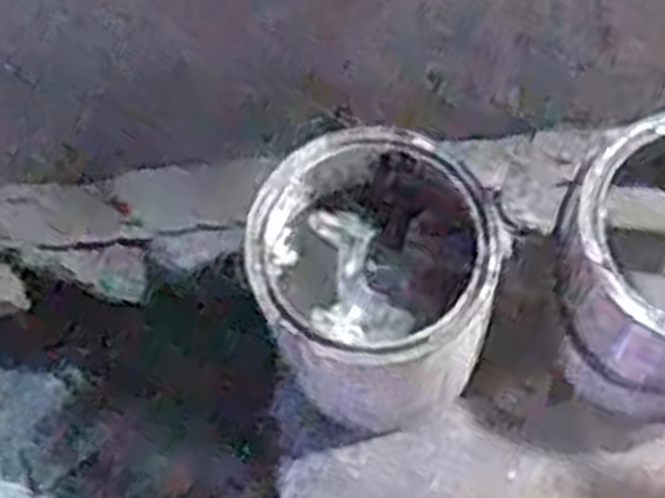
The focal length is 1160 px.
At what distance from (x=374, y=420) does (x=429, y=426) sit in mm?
44

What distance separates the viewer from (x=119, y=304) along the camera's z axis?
105.4 cm

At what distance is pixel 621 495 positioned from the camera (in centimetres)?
89.2

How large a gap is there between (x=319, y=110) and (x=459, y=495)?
1.036ft

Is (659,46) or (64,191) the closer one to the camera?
(659,46)

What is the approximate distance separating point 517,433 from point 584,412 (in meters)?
0.055

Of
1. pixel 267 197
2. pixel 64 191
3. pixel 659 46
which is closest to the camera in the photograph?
pixel 267 197

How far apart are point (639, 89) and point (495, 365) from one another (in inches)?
9.61

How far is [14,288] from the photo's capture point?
1.041 meters

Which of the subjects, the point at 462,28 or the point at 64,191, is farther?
the point at 64,191

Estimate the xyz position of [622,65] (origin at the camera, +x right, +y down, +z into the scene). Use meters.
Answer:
(0.221, -0.139, 0.878)

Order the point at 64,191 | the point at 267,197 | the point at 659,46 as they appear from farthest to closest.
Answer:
the point at 64,191 → the point at 659,46 → the point at 267,197

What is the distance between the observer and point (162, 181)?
982mm

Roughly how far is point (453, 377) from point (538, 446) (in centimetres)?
8.9

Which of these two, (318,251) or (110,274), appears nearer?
(318,251)

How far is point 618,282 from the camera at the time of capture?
2.429 feet

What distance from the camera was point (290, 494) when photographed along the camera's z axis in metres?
0.913

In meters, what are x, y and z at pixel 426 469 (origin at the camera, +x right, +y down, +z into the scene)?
(0.073, 0.171, 0.895)

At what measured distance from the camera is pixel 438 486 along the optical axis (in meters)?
0.889

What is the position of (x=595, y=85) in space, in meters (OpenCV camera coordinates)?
(0.206, -0.128, 0.902)

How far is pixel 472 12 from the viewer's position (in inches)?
31.50

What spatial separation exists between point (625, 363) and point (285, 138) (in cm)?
32.2

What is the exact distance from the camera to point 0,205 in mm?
1010
